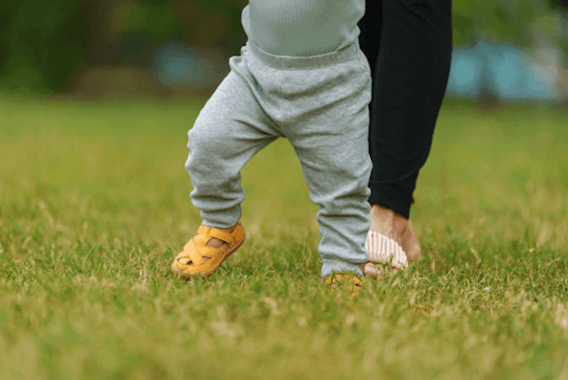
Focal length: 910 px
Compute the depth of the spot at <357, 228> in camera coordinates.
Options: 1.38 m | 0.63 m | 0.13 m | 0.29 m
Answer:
1.38 m
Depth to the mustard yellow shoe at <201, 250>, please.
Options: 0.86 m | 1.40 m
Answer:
1.40 m
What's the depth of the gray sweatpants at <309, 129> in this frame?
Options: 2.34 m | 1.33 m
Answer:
1.33 m
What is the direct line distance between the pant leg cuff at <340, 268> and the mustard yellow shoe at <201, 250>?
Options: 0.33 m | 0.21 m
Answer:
0.21 m
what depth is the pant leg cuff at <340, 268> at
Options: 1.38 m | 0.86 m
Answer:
1.38 m
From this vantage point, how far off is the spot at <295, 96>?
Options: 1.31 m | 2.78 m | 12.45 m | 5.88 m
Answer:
1.31 m
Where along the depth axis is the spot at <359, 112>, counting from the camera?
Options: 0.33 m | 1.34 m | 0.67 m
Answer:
1.34 m
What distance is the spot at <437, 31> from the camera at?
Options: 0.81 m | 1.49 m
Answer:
1.49 m
